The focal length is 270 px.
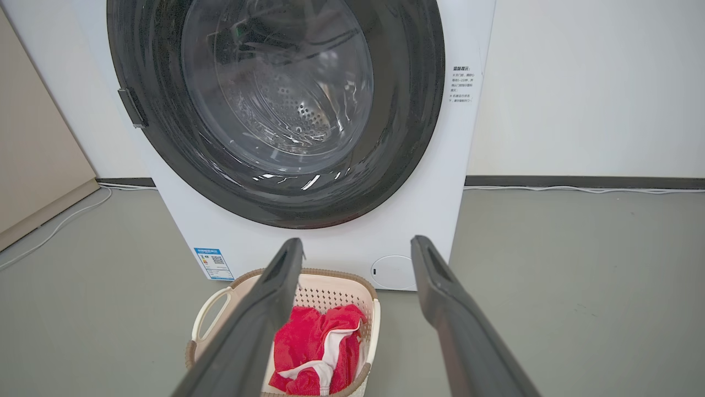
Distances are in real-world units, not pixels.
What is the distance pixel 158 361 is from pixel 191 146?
47.5cm

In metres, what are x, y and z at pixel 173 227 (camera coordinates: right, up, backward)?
(-0.662, -0.027, -1.004)

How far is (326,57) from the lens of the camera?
42.9 cm

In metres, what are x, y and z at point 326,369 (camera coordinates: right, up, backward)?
(-0.042, -0.237, -0.433)

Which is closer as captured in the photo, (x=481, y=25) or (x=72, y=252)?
(x=481, y=25)

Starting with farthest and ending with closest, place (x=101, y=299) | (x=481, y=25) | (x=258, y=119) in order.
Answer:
(x=101, y=299) > (x=258, y=119) > (x=481, y=25)

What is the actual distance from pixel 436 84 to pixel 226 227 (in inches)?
20.05

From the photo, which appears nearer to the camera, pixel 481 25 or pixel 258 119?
pixel 481 25

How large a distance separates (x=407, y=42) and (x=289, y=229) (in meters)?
0.385

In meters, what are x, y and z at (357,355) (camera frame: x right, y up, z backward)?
(0.009, -0.244, -0.489)

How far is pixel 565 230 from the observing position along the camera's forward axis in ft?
2.731

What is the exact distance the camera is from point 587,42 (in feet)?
2.514

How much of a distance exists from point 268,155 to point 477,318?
522 mm

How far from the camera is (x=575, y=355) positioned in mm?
524

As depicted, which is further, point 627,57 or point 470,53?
point 627,57

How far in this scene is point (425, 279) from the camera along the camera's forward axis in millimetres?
89

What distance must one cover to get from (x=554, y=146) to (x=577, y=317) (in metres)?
0.648

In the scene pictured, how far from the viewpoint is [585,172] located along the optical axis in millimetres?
1006

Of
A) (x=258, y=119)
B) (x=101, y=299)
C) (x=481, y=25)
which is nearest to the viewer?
(x=481, y=25)

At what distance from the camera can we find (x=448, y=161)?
454mm

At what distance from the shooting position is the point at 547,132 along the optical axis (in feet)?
3.085

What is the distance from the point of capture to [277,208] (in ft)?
1.781

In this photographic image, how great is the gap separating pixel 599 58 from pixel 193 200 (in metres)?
1.191
